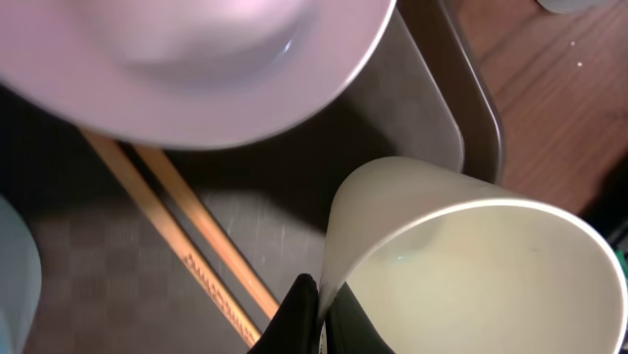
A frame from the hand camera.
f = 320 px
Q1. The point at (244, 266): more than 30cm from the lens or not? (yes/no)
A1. no

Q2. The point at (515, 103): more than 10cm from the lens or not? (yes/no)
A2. yes

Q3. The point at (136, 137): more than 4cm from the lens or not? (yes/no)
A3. yes

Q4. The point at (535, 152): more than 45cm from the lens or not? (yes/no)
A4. no

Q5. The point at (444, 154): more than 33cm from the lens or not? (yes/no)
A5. no

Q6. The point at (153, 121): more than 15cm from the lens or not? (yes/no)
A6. no

